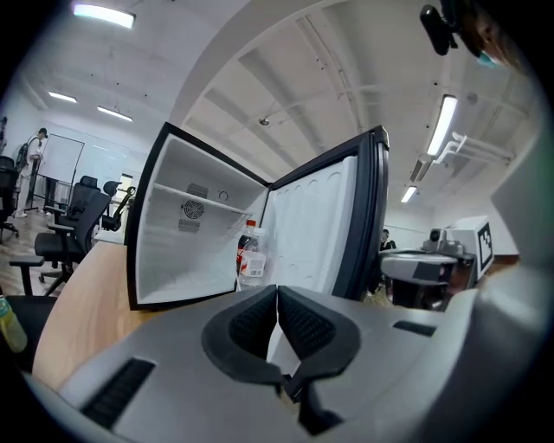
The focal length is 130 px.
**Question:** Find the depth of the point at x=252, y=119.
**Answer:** Roughly 297.6 cm.

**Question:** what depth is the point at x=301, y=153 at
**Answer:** Close to 406.7 cm.

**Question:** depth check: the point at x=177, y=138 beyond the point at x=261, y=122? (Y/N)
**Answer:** N.

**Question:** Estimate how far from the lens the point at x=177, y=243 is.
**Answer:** I'd estimate 45.1 cm.

